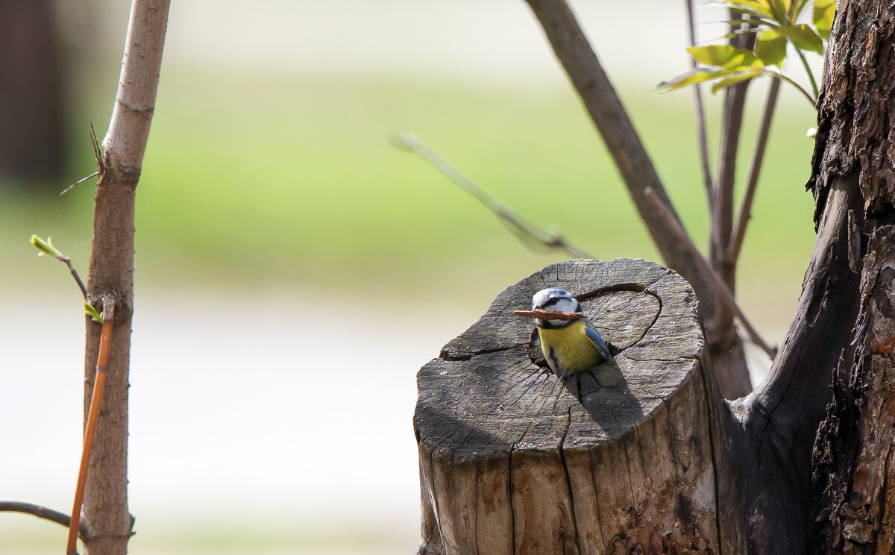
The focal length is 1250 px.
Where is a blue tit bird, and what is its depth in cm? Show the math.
Pixel: (567, 336)
Edge pixels: (541, 289), (587, 371)
Apparent size = √((587 − 541)² + (371 − 289)²) = 94 px
Physical size ≈ 7.2 cm
Depth = focal length × physical size / apparent size = 1250 × 7.2 / 94 = 95.7 cm
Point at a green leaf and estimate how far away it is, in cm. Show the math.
Pixel: (724, 57)
Edge pixels: (686, 50), (761, 61)
Apparent size = √((761 − 686)² + (61 − 50)²) = 76 px
Physical size ≈ 6.0 cm
Depth = focal length × physical size / apparent size = 1250 × 6.0 / 76 = 98.7 cm
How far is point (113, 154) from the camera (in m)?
0.85
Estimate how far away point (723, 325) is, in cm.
121.7
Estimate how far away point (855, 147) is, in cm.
86.6
